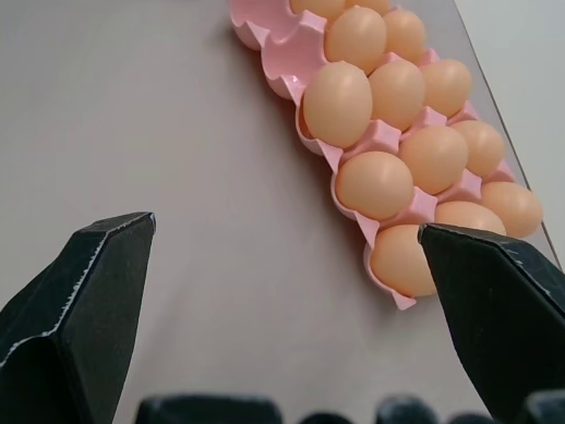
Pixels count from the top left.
How far into the scene is the carton at (276,47), counting from the camera?
roughly 11.0 inches
Check which of point (467,292) and point (422,150) is farther from the camera.
point (422,150)
What's the range from the camera to point (239,68)?
roughly 11.4 inches
Point (443,184) — depth?
roughly 10.3 inches
Give me the range from the camera to point (446,101).
roughly 11.6 inches
